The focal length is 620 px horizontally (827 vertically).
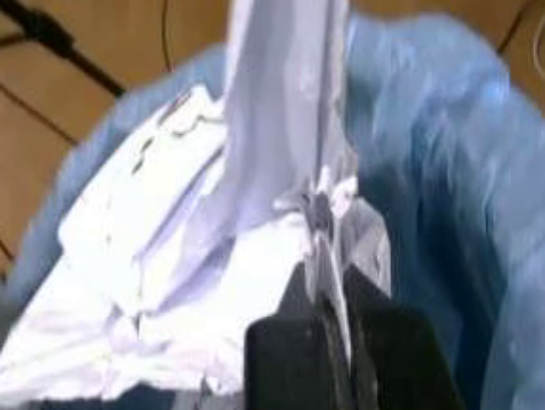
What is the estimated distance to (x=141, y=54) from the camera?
1659 millimetres

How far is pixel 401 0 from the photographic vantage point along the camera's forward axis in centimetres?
139.5

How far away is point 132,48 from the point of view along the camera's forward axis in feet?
5.533

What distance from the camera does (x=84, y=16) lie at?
1855 millimetres

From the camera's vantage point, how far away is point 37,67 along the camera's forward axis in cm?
182.4

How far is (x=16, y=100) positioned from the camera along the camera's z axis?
5.738ft

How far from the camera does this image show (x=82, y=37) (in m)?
1.798
